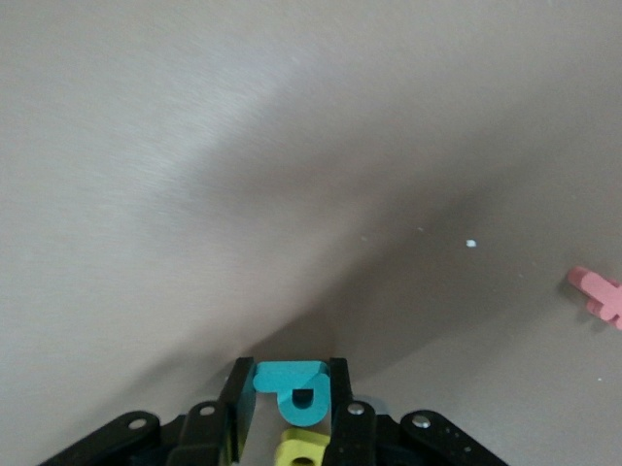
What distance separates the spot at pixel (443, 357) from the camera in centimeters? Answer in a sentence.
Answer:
The spot at pixel (443, 357) has a depth from the camera of 16.5 centimetres.
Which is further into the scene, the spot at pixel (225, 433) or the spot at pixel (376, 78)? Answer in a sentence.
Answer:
Of the spot at pixel (225, 433) and the spot at pixel (376, 78), the more distant from the viewpoint is the spot at pixel (376, 78).
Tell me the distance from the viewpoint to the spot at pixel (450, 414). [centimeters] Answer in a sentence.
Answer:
The picture puts the spot at pixel (450, 414) at a depth of 17.1 centimetres.
